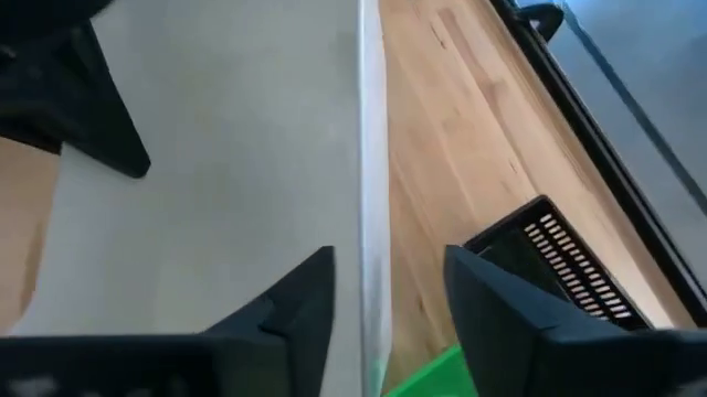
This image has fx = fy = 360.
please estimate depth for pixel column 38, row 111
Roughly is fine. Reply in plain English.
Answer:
From the lens, pixel column 38, row 111 is about 13 cm away.
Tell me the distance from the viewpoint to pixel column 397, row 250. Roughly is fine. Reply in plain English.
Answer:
Measured from the camera, pixel column 397, row 250 is 37 cm away.
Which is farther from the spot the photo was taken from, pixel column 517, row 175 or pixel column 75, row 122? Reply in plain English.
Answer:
Of pixel column 517, row 175 and pixel column 75, row 122, the one sitting further away is pixel column 517, row 175.
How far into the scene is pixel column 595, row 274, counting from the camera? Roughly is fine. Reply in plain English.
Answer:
Pixel column 595, row 274 appears at a camera distance of 35 cm.
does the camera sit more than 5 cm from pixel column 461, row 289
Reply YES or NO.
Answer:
YES
